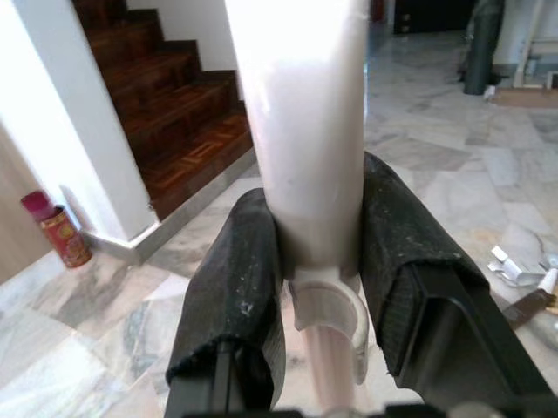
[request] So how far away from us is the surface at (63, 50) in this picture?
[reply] Approximately 915 millimeters
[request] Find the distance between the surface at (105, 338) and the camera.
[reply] Approximately 1042 millimeters
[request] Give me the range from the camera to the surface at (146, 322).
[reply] Approximately 1068 millimeters
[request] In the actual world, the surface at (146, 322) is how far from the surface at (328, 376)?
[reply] Approximately 1091 millimeters
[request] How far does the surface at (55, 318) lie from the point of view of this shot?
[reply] Approximately 1133 millimeters
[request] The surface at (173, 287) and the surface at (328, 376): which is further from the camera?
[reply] The surface at (173, 287)
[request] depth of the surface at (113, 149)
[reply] Approximately 1101 millimeters
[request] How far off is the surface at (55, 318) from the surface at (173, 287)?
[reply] Approximately 383 millimeters
